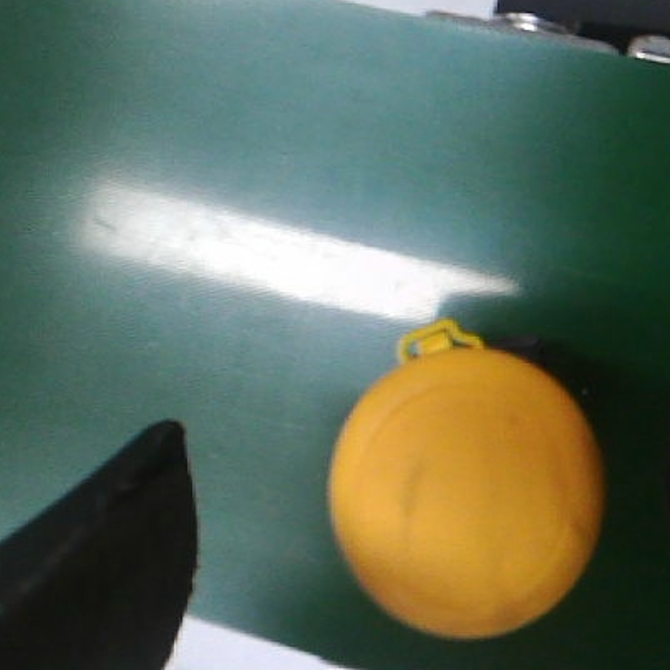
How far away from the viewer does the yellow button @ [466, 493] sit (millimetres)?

~130 mm

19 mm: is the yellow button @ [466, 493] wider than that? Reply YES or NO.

YES

